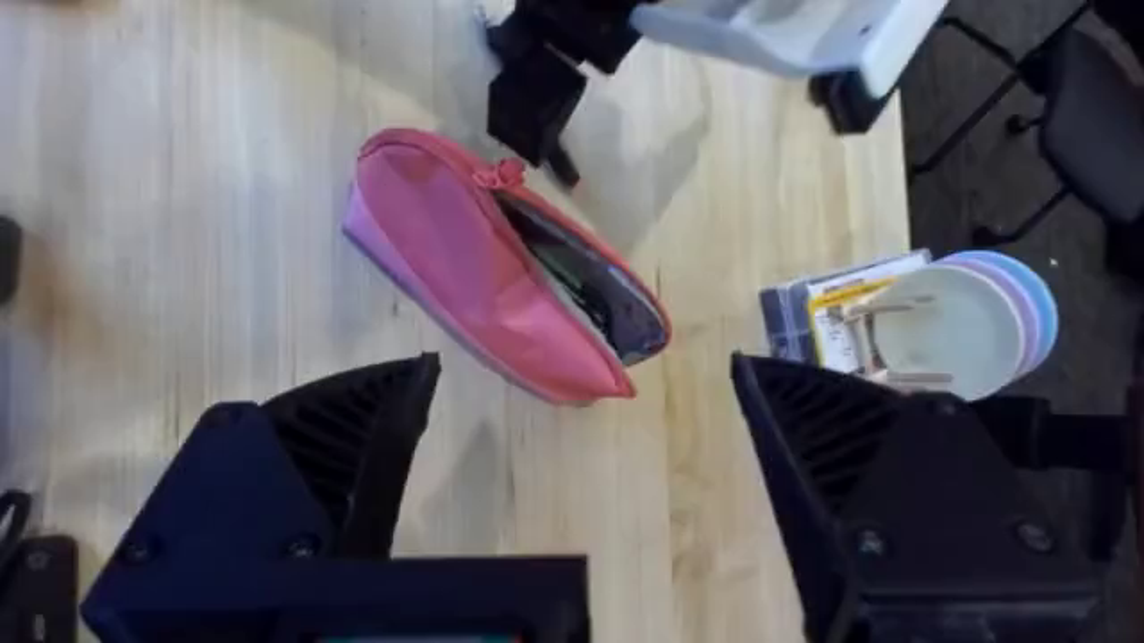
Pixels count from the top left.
camera-to-bag distance ... 16 in
